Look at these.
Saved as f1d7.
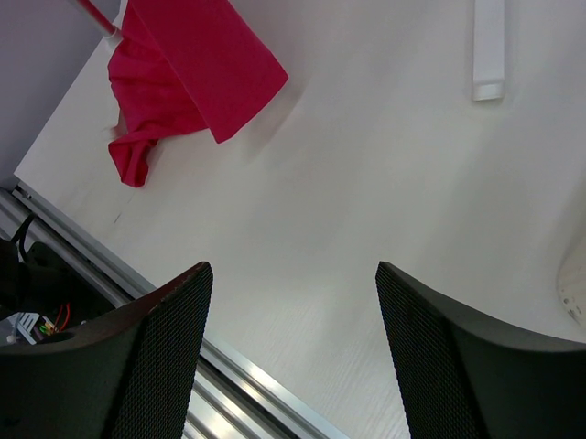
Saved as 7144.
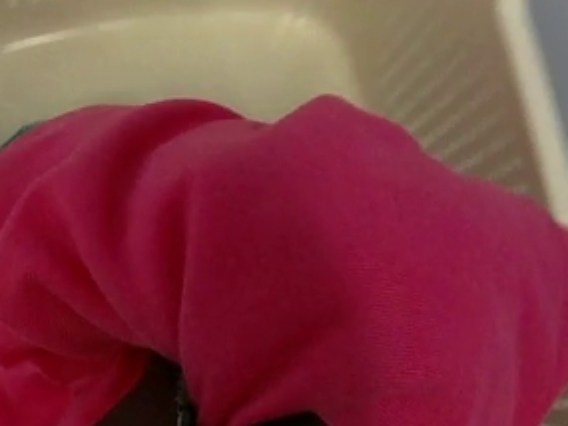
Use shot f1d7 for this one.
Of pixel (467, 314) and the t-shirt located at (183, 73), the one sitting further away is the t-shirt located at (183, 73).
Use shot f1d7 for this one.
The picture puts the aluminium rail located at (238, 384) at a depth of 15.1 in.
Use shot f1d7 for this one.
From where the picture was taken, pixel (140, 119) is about 20.0 in away.
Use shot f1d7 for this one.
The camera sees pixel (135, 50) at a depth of 21.2 in.
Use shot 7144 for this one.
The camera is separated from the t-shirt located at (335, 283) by 4.2 in.
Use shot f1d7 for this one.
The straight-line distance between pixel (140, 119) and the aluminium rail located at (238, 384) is 15.0 in.
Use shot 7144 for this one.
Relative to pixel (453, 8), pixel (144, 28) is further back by 3.5 in.
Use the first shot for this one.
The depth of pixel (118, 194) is 20.6 in.
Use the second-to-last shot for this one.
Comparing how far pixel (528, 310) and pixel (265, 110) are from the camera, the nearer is pixel (528, 310).
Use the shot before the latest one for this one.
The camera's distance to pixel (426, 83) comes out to 15.9 in.
